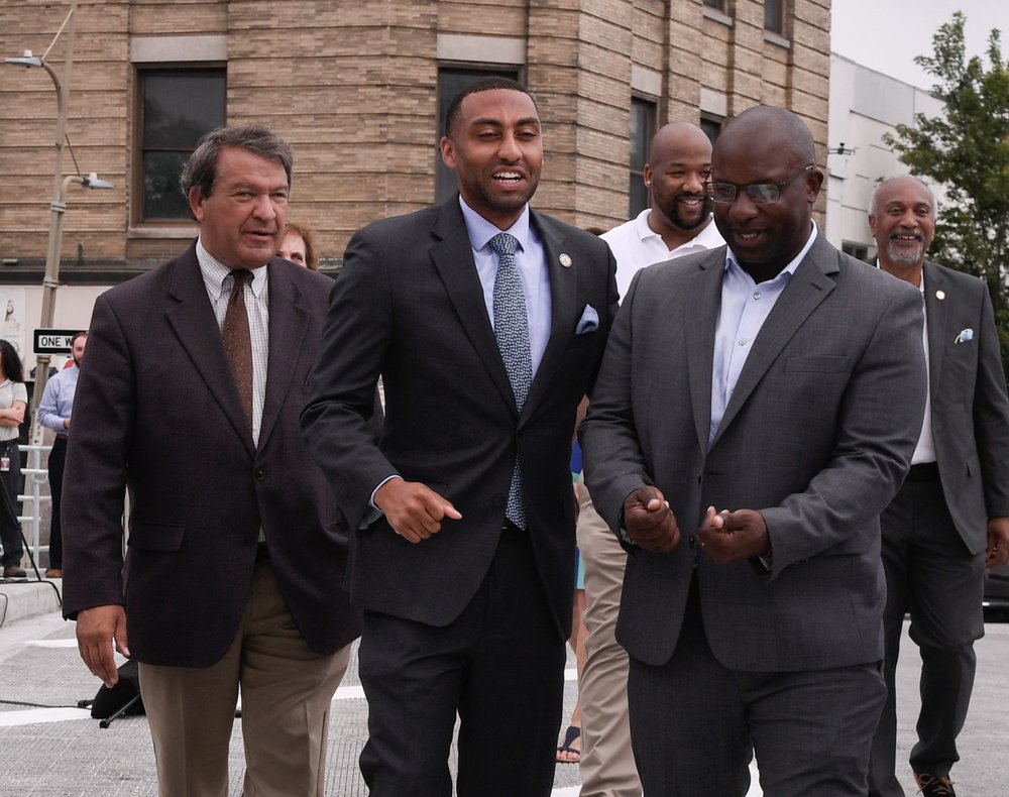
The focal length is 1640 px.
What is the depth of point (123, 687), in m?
8.16
